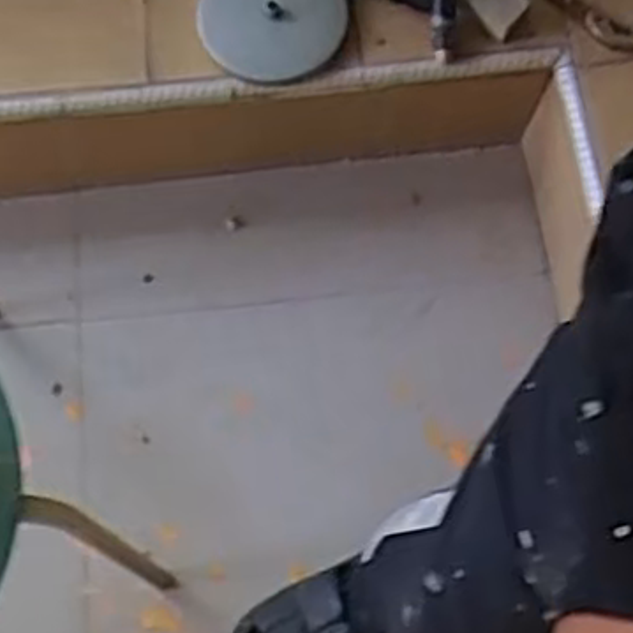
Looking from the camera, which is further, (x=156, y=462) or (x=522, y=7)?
(x=156, y=462)

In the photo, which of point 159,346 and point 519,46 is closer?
point 519,46

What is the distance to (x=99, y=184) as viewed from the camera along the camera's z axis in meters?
1.43

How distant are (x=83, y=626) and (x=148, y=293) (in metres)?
0.38

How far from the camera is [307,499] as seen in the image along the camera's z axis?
138.2 centimetres

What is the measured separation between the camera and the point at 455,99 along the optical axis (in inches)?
52.47

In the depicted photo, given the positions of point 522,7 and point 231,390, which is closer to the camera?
point 522,7

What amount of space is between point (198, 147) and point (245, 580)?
19.47 inches

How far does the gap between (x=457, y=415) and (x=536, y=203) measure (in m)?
0.27

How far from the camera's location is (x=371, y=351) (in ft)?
4.68

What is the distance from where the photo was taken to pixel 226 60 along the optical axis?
1.26 metres

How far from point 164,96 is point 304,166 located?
24.6 centimetres

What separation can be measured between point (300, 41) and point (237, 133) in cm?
13.5

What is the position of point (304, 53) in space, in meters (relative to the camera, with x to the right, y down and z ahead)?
(-0.014, -0.295, 1.286)

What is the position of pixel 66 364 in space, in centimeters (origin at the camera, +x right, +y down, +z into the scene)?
(-29.7, 5.4, 139.4)

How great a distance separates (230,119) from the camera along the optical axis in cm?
131.9

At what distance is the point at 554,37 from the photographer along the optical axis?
1282mm

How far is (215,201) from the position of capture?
145.3cm

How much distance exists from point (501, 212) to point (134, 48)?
49.9 cm

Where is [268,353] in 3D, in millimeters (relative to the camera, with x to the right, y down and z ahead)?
(-58, 42, 1420)

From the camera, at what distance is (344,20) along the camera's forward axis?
129.6cm
